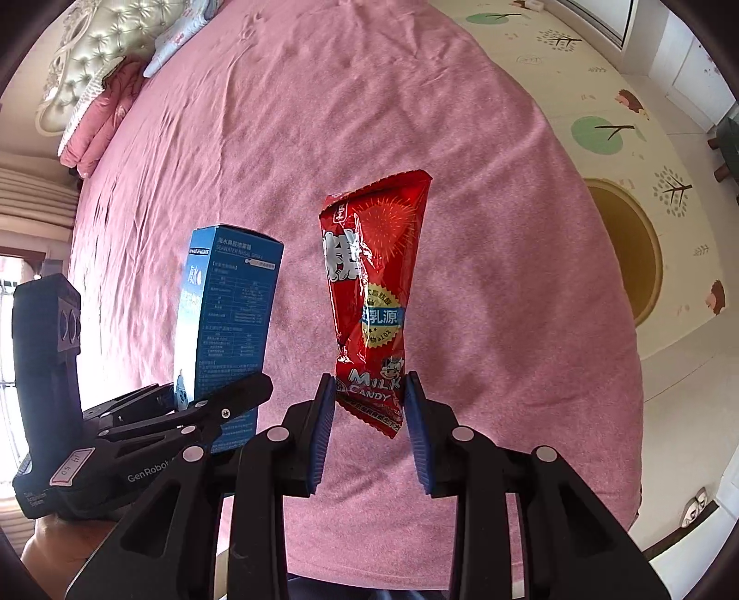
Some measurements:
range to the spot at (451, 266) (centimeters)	21.1
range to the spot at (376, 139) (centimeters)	24.0
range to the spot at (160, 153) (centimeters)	43.0
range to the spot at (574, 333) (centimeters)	17.2
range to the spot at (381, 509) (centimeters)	20.9
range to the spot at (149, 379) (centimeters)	37.9
